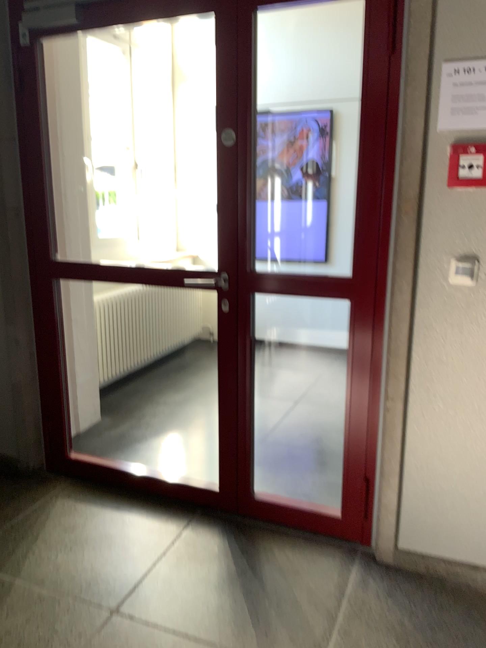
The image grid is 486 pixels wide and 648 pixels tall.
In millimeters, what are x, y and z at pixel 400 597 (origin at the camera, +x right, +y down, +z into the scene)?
(559, 987, 1952)

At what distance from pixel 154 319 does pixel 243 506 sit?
237cm

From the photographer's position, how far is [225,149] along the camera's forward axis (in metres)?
2.09

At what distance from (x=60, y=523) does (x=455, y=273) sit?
192cm

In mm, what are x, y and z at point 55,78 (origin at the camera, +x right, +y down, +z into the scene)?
(-954, -1233, 2756)

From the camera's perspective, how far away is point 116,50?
427 cm

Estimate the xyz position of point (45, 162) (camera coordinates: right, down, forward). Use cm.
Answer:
(-91, -73, 249)

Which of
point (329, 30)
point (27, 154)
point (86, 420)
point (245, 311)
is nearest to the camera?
point (245, 311)

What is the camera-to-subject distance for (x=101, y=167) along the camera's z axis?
4312mm

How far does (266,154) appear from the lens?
4742 mm

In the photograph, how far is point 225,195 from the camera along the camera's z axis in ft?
6.96

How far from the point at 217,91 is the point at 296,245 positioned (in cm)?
286

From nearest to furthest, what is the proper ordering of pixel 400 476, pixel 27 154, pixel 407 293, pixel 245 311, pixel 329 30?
pixel 407 293, pixel 400 476, pixel 245 311, pixel 27 154, pixel 329 30

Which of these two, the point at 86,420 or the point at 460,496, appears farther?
the point at 86,420

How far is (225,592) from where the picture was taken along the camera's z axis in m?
1.97

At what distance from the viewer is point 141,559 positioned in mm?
2143

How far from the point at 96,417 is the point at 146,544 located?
1.36 m

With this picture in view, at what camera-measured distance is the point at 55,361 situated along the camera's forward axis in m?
2.65

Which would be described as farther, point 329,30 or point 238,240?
point 329,30

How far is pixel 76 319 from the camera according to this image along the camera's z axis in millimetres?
3064

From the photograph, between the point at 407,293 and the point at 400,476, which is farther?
the point at 400,476

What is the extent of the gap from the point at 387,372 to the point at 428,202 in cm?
61

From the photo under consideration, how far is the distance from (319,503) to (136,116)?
3.47 m
